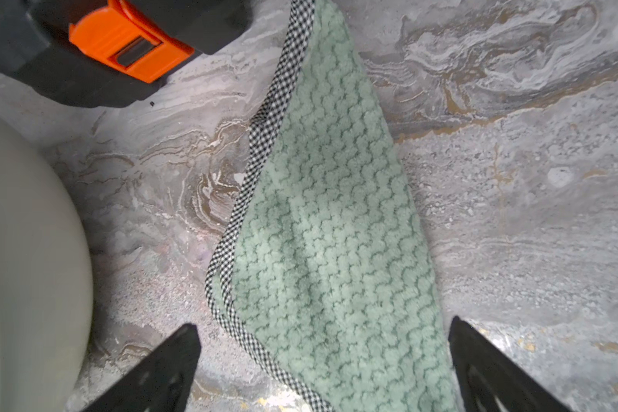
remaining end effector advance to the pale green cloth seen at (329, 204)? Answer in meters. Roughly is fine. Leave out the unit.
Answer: 0.07
